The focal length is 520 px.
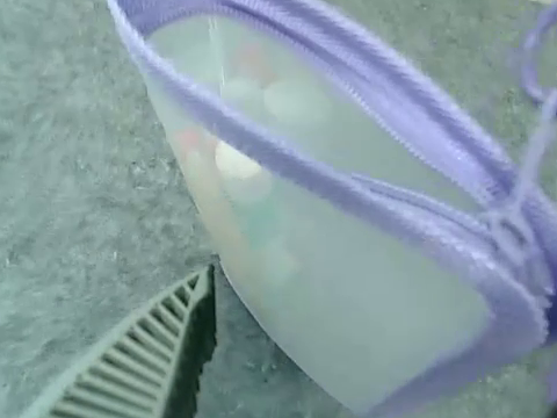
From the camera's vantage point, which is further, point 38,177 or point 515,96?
point 515,96

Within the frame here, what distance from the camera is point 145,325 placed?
3.98 inches

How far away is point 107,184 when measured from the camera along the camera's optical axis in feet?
1.007

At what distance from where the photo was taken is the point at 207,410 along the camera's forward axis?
27.5 centimetres

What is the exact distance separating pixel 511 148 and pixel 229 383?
0.311 metres

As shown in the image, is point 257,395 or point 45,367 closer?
point 45,367

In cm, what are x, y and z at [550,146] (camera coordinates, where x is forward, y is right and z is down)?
(46.4, 23.5, -5.4)

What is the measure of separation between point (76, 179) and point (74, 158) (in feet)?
0.046

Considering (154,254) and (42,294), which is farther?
(154,254)

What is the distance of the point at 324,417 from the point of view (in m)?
0.296

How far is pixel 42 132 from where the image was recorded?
1.003 ft

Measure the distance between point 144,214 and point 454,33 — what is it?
1.124 feet

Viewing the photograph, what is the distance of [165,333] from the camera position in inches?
3.84

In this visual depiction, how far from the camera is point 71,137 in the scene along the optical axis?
0.311 m

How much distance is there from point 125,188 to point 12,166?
6.3cm

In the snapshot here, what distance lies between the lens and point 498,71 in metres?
0.485

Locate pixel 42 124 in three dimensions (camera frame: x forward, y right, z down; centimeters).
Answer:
(30.8, -14.1, -5.0)
